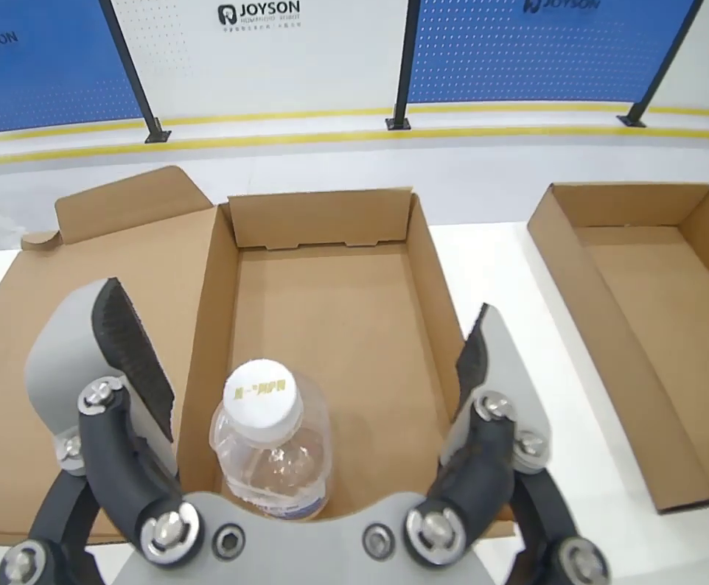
Query: Can you tell if point (284, 149) is more than 5 m away from the camera?
Result: No.
Query: I need the actual distance from point (177, 96) to point (286, 197), not the on-screen one. Report lengths in m.
Result: Straight line: 2.13 m.
Query: How far away does point (177, 96) sit from the point where this was shot, in m?
Result: That's 1.96 m.
